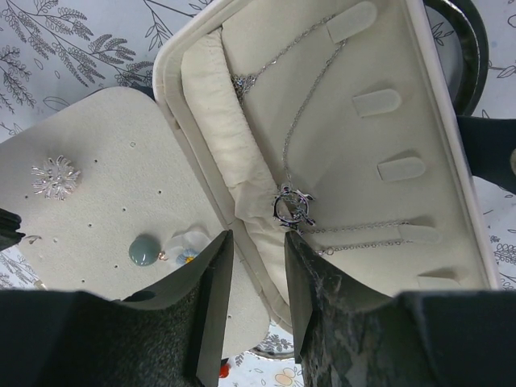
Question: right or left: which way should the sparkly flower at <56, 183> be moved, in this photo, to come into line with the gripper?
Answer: right

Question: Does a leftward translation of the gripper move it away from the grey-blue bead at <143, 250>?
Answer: no

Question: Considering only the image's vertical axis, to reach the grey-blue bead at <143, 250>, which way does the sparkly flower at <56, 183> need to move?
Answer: down

